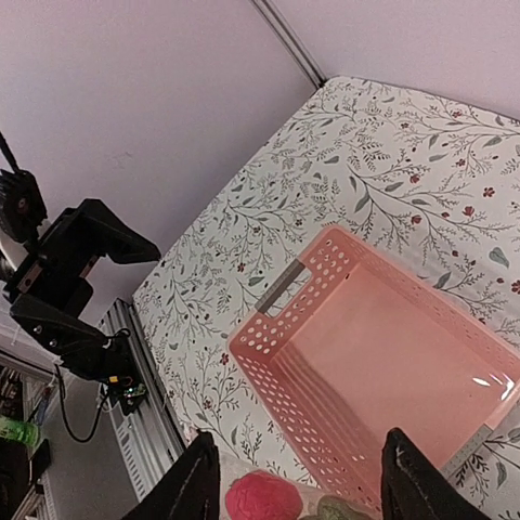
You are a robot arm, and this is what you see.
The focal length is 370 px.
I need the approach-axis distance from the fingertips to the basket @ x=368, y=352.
Around 27.7 centimeters to go.

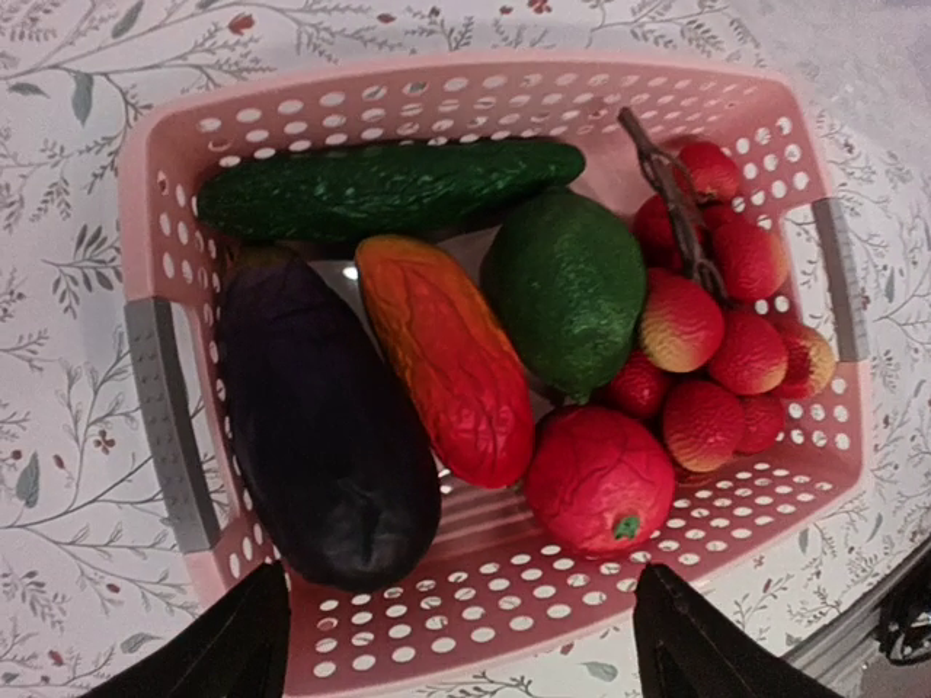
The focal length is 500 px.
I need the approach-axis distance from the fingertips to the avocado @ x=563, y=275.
Around 10.7 centimeters to go.

